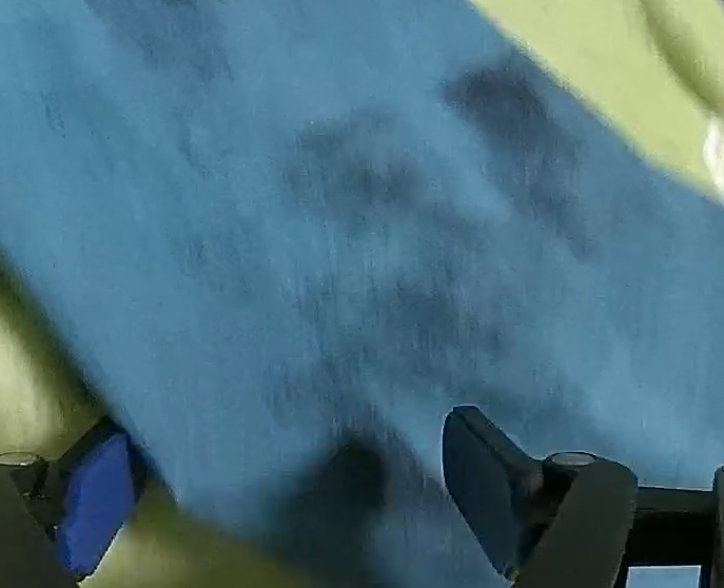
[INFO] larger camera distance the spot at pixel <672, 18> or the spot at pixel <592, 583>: the spot at pixel <672, 18>
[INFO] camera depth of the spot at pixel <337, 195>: 20.4 cm
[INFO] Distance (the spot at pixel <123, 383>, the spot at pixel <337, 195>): 8.2 cm
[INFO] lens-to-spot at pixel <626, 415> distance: 23.2 cm
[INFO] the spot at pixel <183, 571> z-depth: 14.7 cm
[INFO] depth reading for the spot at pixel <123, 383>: 14.6 cm
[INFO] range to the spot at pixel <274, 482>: 15.8 cm
